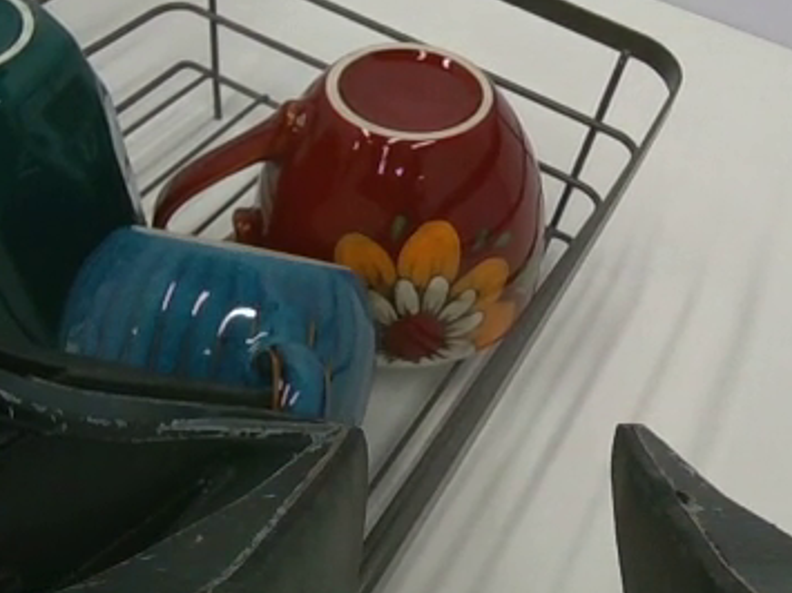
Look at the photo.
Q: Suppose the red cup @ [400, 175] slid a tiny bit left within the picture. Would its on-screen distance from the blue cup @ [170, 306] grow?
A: no
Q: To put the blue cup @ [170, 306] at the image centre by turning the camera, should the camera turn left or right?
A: left
